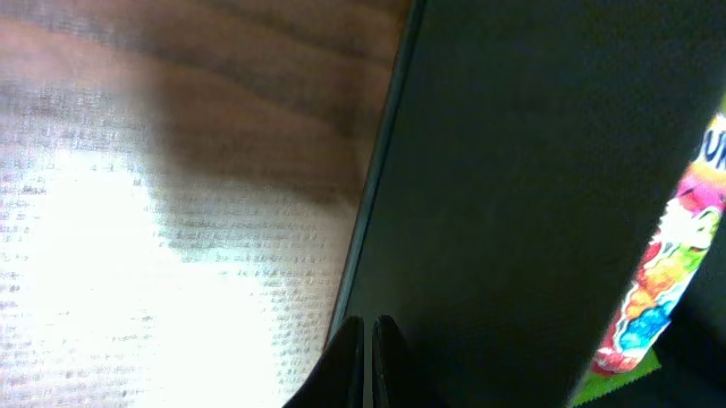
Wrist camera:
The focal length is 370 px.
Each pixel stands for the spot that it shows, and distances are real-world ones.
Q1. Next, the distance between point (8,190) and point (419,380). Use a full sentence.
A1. In the real scene, point (8,190) and point (419,380) are separated by 0.10 meters, point to point.

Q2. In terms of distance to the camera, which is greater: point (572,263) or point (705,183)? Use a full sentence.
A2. Comparing how far point (572,263) and point (705,183) are from the camera, the farther is point (705,183).

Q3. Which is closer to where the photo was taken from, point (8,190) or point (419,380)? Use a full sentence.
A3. Checking point (8,190) against point (419,380), the one with less depth is point (419,380).

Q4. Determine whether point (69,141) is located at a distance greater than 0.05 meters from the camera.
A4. yes

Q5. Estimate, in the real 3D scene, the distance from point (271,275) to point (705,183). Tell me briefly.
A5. Straight-line distance, point (271,275) to point (705,183): 0.20 meters.

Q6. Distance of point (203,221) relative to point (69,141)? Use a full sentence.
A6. The Euclidean distance from point (69,141) to point (203,221) measures 0.04 meters.

